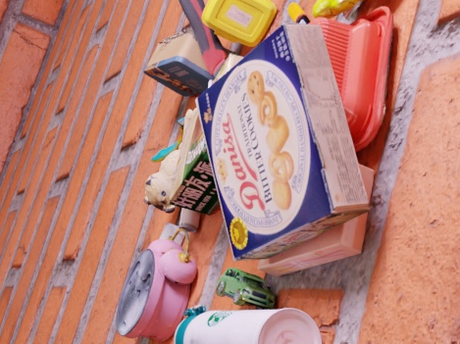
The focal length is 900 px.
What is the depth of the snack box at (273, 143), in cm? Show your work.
Endpoints: (256, 46), (311, 239)
Real size: about 19.2 cm
Apparent size = sqrt((311 - 256)^2 + (239 - 46)^2) = 201 px
Depth = focal length * real size / apparent size = 900 * 19.2 / 201 = 86.0 cm
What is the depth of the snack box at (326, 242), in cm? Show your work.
Endpoints: (267, 273), (374, 170)
Real size: about 14.7 cm
Apparent size = sqrt((374 - 267)^2 + (273 - 170)^2) = 149 px
Depth = focal length * real size / apparent size = 900 * 14.7 / 149 = 88.8 cm
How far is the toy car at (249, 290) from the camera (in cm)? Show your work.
Endpoints: (218, 280), (276, 300)
Real size: about 6.5 cm
Apparent size = sqrt((276 - 218)^2 + (300 - 280)^2) = 61 px
Depth = focal length * real size / apparent size = 900 * 6.5 / 61 = 95.9 cm
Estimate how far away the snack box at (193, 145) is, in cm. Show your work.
Endpoints: (228, 53), (201, 213)
Real size: about 19.9 cm
Apparent size = sqrt((228 - 201)^2 + (213 - 53)^2) = 162 px
Depth = focal length * real size / apparent size = 900 * 19.9 / 162 = 110.6 cm
